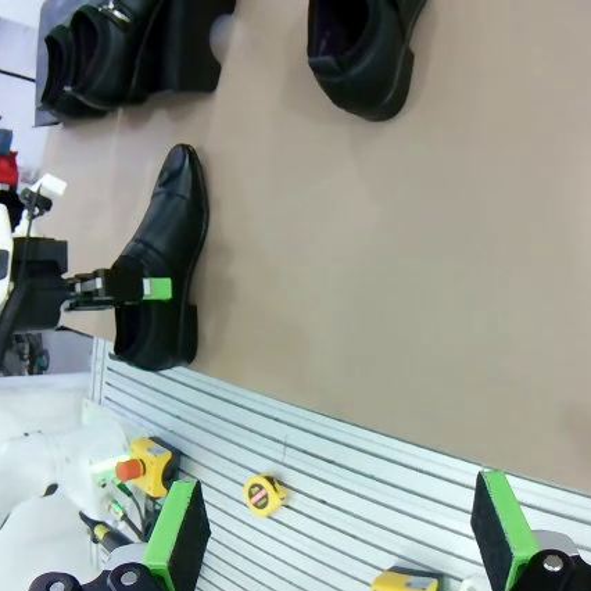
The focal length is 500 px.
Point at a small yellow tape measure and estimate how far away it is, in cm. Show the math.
Location: (260, 489)
Opposite edges: (248, 479), (278, 509)
Size in the image = √((278 - 248)² + (509 - 479)²) = 42 px
True size ≈ 6.2 cm
Distance = focal length × true size / size in the image = 500 × 6.2 / 42 = 73.8 cm
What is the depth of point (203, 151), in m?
0.582
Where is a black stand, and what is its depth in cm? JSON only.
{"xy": [196, 53], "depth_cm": 52.5}
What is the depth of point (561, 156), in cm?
36.0
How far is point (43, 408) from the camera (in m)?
1.824
